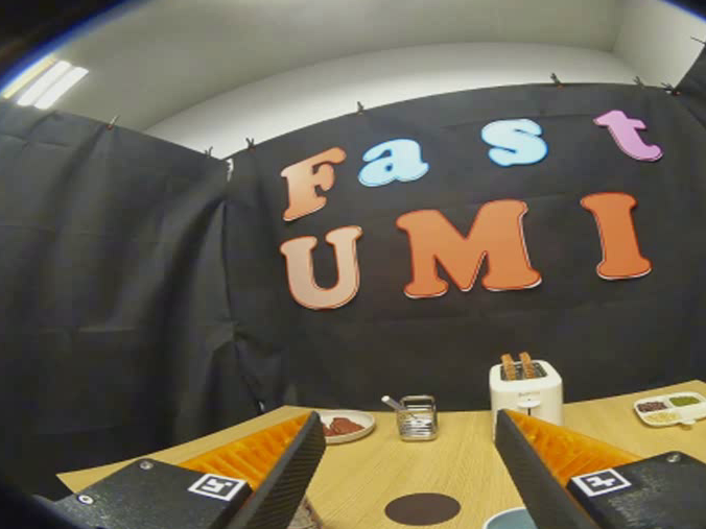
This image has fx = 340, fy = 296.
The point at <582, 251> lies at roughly 0.720 m from the camera.
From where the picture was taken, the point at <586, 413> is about 0.537 m away.
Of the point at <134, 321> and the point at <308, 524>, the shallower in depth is the point at <308, 524>.
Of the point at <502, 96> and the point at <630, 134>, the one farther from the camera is the point at <502, 96>.
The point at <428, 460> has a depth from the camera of 0.509 m.
